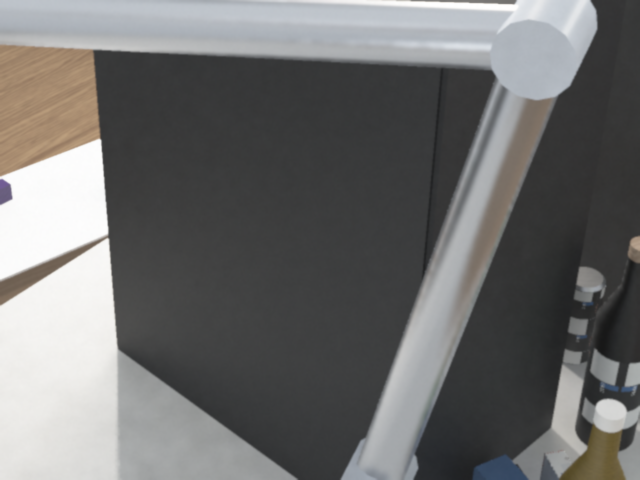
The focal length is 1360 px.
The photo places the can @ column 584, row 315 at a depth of 5.9 ft.
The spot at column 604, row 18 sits 4.5 ft from the camera.
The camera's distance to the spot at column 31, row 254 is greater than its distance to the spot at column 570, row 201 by 4.0 ft.
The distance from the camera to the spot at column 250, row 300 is 5.2 ft.
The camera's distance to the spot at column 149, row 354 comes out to 5.9 ft.
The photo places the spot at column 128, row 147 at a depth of 5.3 ft.
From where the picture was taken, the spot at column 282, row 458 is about 5.5 ft away.
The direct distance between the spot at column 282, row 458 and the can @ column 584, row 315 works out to 1.5 ft.
